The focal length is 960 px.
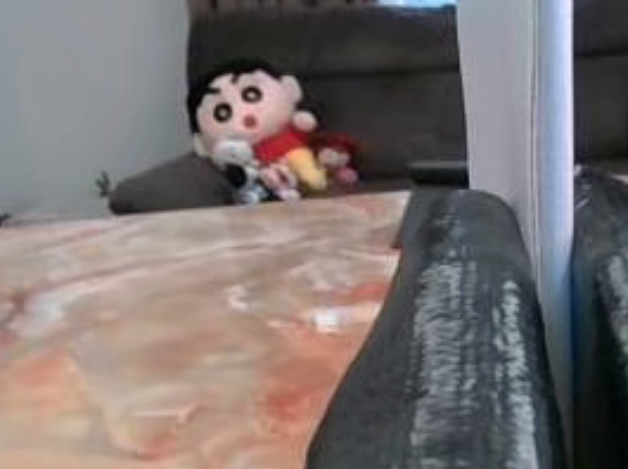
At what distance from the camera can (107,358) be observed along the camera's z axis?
0.64 m

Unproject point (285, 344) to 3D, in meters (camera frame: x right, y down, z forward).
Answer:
(-0.019, 0.073, 0.622)

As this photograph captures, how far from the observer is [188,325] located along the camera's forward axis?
69.2cm

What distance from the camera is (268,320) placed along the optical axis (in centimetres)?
67.1

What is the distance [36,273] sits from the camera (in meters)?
0.90

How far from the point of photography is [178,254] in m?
0.89

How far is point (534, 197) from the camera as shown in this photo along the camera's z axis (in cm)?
7.6

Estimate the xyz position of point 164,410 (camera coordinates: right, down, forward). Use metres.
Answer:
(-0.083, 0.100, 0.541)

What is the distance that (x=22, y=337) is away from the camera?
717mm

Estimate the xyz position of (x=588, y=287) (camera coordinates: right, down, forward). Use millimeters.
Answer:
(20, 4, 70)

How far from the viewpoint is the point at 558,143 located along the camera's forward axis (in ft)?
0.25

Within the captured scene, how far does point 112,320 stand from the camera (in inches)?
28.53
